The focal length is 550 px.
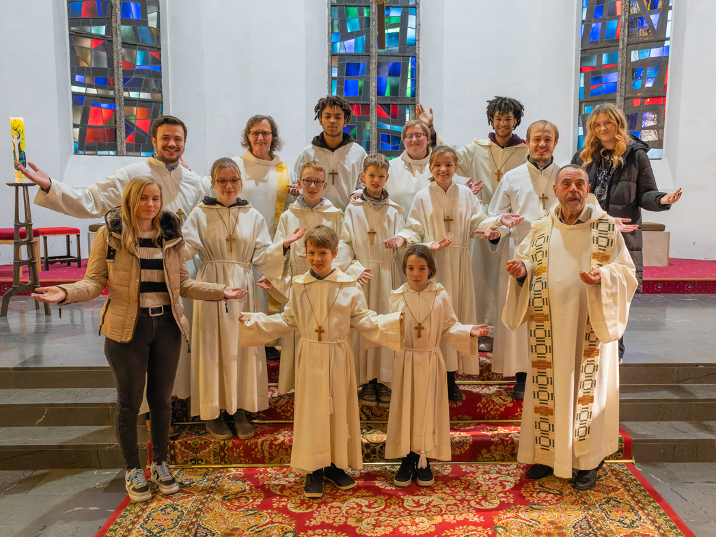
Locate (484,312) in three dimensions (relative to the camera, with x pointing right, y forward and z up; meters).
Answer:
(1.05, 4.60, -0.37)

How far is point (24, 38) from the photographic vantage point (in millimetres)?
9048

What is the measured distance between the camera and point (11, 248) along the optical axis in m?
9.61

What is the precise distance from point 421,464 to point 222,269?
1.84m

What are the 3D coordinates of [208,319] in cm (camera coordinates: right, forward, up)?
(-102, 372, -34)

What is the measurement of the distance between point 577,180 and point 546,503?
1921 millimetres

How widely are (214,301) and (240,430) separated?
3.03 ft

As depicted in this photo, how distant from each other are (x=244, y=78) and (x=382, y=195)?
6268 mm

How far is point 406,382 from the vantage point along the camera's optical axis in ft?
11.3

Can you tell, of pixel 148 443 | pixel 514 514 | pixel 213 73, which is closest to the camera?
pixel 514 514

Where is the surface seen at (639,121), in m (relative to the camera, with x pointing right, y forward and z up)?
(5.23, 10.30, 2.72)

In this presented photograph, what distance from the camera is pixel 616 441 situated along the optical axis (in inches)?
136

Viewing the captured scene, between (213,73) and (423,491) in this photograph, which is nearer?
(423,491)

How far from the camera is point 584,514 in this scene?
10.4 feet

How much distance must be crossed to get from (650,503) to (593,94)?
8749 mm

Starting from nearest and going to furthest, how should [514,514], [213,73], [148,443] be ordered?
[514,514] < [148,443] < [213,73]

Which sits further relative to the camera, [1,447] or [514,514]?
[1,447]

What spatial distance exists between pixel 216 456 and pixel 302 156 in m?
2.45

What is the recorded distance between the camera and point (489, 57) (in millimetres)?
9471

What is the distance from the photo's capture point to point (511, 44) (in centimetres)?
943

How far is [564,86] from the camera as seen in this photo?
1000 cm

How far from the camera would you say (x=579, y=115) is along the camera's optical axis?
10336 mm

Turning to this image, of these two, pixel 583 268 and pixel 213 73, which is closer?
pixel 583 268
